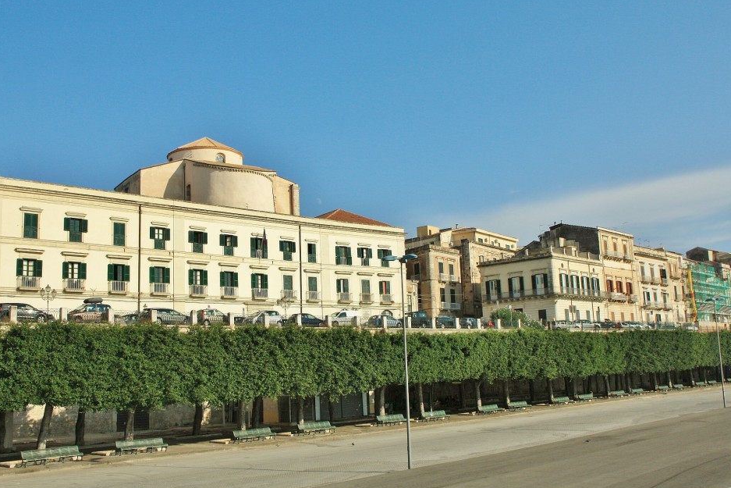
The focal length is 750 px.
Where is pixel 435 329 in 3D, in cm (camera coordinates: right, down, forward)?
(563, 682, 6035)

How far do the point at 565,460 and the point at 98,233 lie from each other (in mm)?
39621

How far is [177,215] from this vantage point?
62001mm

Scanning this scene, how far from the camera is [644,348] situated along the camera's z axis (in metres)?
77.2

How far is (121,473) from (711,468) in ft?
81.6

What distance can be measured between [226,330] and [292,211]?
33939 mm

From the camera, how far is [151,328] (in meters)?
41.9

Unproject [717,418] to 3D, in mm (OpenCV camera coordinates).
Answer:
(24249, 11990, 52134)

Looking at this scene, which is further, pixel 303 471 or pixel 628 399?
pixel 628 399

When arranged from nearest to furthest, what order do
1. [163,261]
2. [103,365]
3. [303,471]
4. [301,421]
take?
[303,471]
[103,365]
[301,421]
[163,261]

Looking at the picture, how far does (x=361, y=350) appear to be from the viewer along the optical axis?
50945 millimetres

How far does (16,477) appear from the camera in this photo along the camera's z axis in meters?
33.5

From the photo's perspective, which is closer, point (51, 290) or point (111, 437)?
point (111, 437)

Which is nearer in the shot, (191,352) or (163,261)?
(191,352)

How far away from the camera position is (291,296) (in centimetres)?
6710

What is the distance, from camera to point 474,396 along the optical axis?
6636 cm

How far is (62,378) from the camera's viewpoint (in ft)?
125

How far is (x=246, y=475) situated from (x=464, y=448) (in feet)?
41.5

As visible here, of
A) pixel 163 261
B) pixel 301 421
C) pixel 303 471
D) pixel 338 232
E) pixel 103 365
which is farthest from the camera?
pixel 338 232

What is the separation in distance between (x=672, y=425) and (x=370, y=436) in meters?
19.3

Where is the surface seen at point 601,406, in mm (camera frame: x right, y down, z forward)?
(21001, 14466, 67311)

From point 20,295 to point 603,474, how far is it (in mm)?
41474

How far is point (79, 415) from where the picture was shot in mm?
41264
